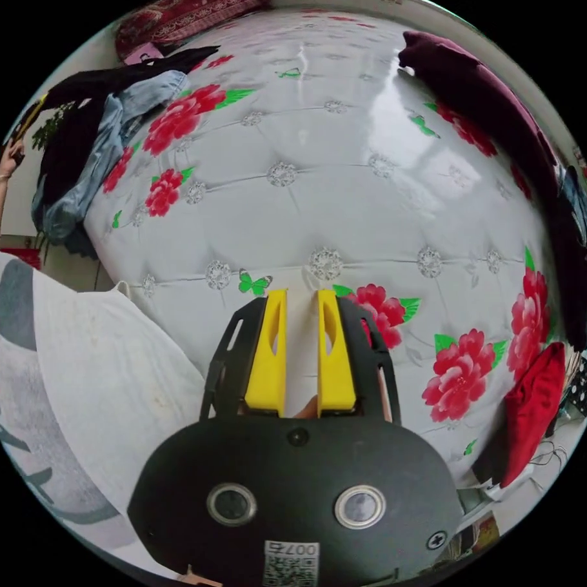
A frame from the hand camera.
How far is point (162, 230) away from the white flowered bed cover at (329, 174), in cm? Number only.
27.3
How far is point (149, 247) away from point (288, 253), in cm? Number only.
24.6
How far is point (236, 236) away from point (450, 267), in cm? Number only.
29.6
